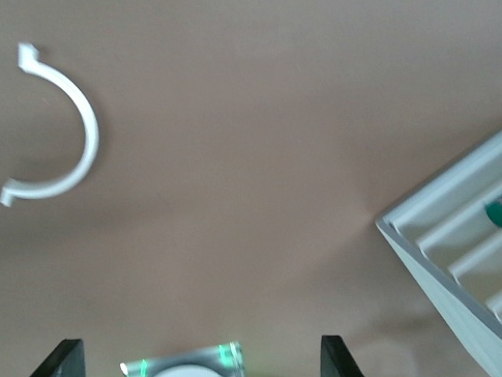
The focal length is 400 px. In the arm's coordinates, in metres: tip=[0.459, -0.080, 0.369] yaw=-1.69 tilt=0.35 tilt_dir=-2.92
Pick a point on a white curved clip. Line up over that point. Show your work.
White curved clip: pixel (30, 65)
Going straight down, the gripper lands at: (183, 124)
Gap right in the image ~ -0.166 m
Gap up in the image ~ 0.079 m
Image right, in the arm's axes = (cos(yaw), sin(yaw)) = (cos(-1.69), sin(-1.69)) = (-0.119, -0.993)
Image up, in the arm's axes = (-sin(yaw), cos(yaw)) = (0.993, -0.119)
Move = gap right * image right + gap up * image up = -0.166 * (-0.119, -0.993) + 0.079 * (0.993, -0.119) = (0.098, 0.155) m
Target = tip + move = (0.459, -0.080) + (0.098, 0.155) = (0.557, 0.075) m
Length of the move = sqrt(0.098**2 + 0.155**2) = 0.183 m
Lined up already (within 0.02 m)? 0.183 >= 0.02, so no
